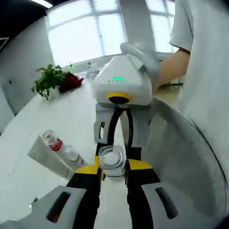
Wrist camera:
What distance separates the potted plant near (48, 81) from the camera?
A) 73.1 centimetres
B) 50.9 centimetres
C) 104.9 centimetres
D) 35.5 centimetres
A)
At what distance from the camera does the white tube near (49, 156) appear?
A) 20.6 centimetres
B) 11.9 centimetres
A)
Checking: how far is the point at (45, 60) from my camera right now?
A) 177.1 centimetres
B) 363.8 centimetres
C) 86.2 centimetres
A)
